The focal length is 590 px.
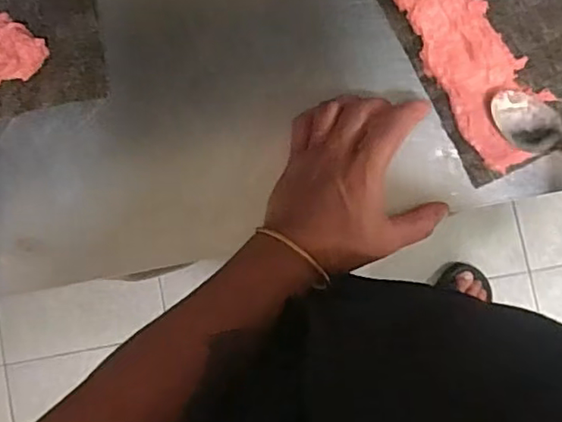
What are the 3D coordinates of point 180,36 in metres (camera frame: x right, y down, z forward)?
(-0.088, -0.152, 0.501)

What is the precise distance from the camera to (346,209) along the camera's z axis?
0.43m

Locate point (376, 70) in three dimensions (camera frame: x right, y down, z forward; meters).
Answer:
(0.081, -0.121, 0.501)

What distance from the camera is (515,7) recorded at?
48.6cm

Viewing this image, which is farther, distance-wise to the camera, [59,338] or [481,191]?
[59,338]

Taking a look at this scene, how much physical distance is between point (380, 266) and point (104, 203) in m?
0.81

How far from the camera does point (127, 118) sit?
51.4 centimetres

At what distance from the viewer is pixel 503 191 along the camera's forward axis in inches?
19.28

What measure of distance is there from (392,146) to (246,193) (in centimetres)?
13.6

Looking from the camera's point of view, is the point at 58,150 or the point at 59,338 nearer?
the point at 58,150

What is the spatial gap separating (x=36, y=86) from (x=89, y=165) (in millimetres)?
85

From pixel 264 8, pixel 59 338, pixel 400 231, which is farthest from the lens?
pixel 59 338

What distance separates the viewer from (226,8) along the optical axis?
499 mm

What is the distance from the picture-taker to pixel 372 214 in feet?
1.43

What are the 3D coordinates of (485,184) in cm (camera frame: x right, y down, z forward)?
(16.7, -2.3, 49.0)

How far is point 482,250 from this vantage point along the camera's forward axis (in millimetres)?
1263

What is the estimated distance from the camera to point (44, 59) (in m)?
0.51

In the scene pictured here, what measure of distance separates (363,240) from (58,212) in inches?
11.28

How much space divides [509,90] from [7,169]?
1.447 ft

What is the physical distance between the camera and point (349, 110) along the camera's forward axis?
452 mm

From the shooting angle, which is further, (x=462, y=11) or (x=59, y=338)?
(x=59, y=338)

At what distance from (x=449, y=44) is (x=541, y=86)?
82 millimetres

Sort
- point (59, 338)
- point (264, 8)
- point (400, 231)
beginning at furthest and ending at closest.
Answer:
point (59, 338) → point (264, 8) → point (400, 231)
